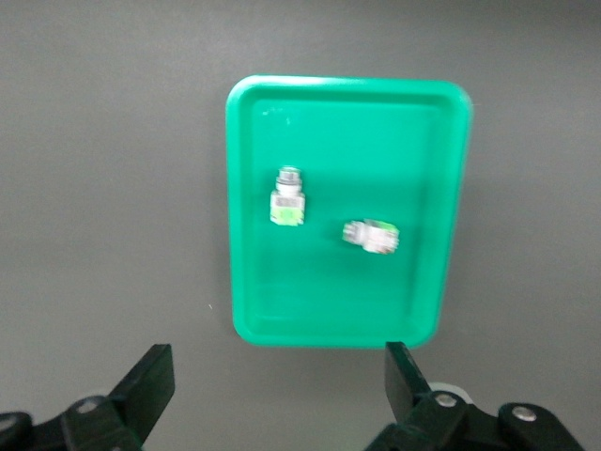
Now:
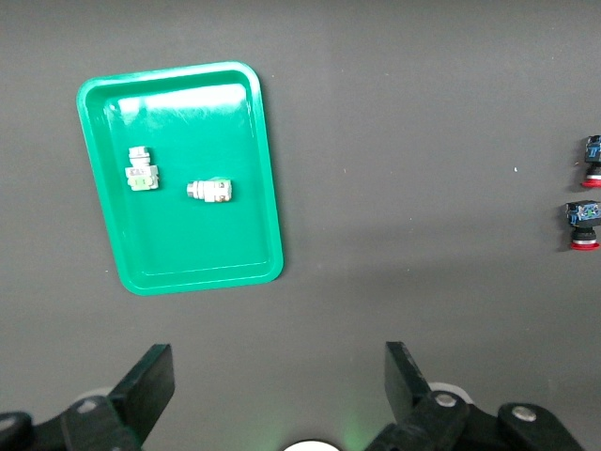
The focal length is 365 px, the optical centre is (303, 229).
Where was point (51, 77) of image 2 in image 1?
[191, 61]
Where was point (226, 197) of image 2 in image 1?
[392, 249]
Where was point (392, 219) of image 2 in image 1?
[567, 294]
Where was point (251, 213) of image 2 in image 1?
[406, 266]
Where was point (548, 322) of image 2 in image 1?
out of view
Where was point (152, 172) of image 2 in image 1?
[303, 204]
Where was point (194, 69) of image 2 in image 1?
[392, 83]
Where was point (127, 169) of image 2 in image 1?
[273, 196]
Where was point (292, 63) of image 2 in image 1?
[508, 94]
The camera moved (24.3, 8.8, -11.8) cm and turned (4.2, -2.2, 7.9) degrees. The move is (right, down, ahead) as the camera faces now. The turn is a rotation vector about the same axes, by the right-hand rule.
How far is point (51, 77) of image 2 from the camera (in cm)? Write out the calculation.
In image 1: (191, 61)
Lens distortion: small
Without the rotation = (191, 61) rotated by (-4.2, 2.2, -7.9) degrees = (190, 109)
Shift in x = 190 - 51 = 139 px
Pixels from centre = 190 - 303 = -113 px
Depth = (focal length * move right - pixels from centre * move ahead) / shift = (365 * 24.3 - (-113) * (-11.8)) / 139 = (8869.5 - 1333.4) / 139 = 7536.1 / 139 = 54.2 cm
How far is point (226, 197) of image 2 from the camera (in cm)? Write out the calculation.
In image 1: (392, 249)
Lens distortion: small
Without the rotation = (392, 249) rotated by (-4.2, 2.2, -7.9) degrees = (411, 263)
Shift in x = 411 - 226 = 185 px
Pixels from centre = 411 - 303 = 108 px
Depth = (focal length * move right - pixels from centre * move ahead) / shift = (365 * 24.3 - 108 * (-11.8)) / 185 = (8869.5 - (-1274.4)) / 185 = 10143.9 / 185 = 54.8 cm
